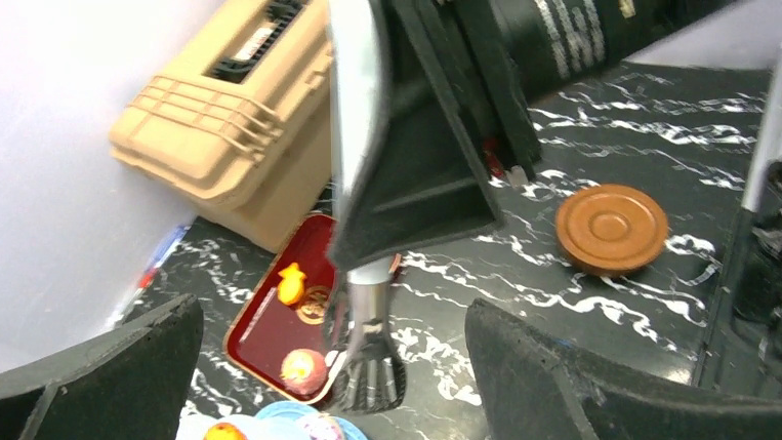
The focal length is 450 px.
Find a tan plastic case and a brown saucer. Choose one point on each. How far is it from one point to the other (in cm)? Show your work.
Tan plastic case: pixel (224, 137), depth ~ 49.1 cm
Brown saucer: pixel (611, 221), depth ~ 49.7 cm
Offset across the image ~ 44.4 cm
Depth offset = 49.7 - 49.1 = 0.6 cm
Total distance = sqrt(offset across the image**2 + depth offset**2) = sqrt(44.4**2 + 0.6**2) = 44.4 cm
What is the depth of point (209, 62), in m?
0.575
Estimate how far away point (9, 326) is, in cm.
59.9
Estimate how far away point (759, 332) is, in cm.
42.8
